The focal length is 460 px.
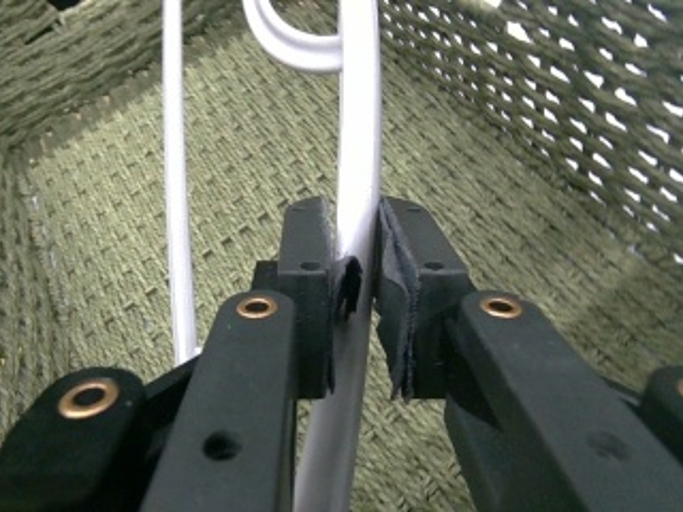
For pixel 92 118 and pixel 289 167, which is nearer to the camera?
pixel 289 167

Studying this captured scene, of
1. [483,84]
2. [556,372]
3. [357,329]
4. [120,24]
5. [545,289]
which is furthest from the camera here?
[120,24]

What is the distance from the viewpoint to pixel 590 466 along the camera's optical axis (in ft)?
0.16

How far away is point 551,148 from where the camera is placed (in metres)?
0.24

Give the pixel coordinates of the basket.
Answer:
(553, 137)

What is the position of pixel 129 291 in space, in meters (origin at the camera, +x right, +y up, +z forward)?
(-0.117, -0.019, 0.248)

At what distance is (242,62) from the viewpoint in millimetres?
336

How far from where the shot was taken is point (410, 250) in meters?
0.09

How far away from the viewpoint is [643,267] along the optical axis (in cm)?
21.7

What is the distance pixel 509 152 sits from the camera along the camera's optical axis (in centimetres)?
26.1

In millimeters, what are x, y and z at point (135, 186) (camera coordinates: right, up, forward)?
(-132, 44, 288)

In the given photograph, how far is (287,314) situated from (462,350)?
1.14 inches

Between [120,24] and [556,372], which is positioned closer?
[556,372]

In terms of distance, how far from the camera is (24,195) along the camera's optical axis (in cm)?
29.8

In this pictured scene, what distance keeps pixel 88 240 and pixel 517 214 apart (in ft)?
0.81

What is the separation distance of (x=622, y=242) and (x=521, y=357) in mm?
193

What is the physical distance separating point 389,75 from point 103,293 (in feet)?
0.73

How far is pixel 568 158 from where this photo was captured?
9.26 inches
